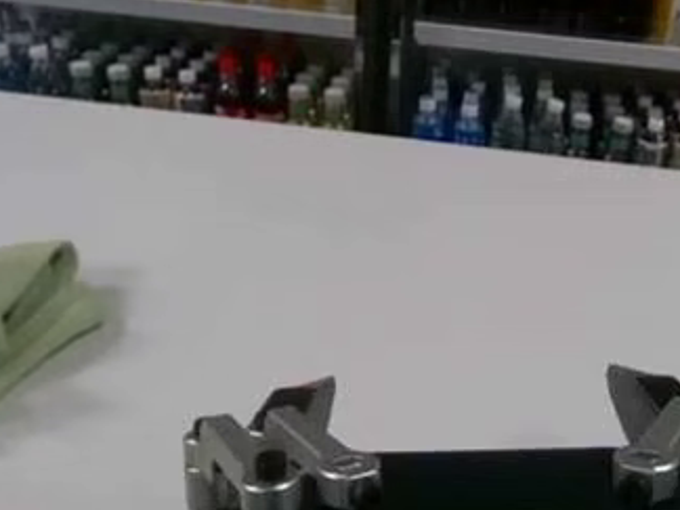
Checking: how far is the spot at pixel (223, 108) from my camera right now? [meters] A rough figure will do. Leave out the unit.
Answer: 1.40
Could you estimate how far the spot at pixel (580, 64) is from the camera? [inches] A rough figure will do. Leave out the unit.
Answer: 56
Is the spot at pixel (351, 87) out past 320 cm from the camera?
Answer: nope
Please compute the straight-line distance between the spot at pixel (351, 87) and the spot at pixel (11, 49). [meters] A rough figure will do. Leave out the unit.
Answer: 0.68
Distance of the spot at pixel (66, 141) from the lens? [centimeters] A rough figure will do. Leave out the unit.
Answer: 59
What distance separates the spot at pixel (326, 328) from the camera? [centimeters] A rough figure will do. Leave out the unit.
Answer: 39
